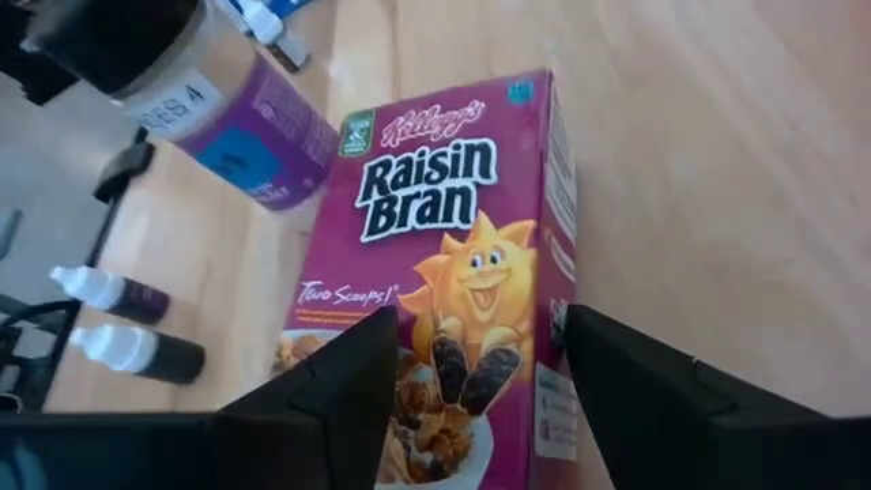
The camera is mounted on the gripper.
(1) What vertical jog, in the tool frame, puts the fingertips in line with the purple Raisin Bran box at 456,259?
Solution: up 1.6 cm
